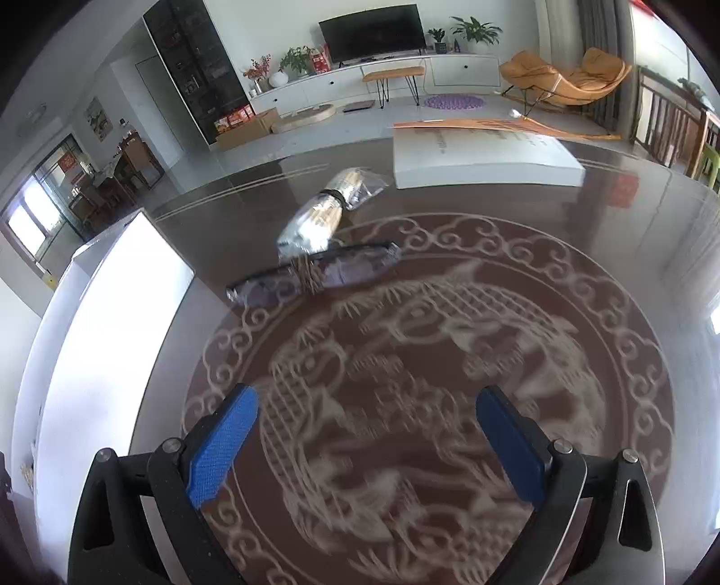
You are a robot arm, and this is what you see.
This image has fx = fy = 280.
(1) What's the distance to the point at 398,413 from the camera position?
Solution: 5.5in.
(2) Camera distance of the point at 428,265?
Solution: 7.5in.
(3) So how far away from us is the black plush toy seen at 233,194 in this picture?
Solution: I'd need a view that shows the black plush toy, and this one doesn't.
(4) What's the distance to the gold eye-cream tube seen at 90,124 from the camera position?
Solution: I can't tell, because I don't see any gold eye-cream tube.
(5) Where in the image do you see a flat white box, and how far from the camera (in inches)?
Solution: 482,155, 8.5in
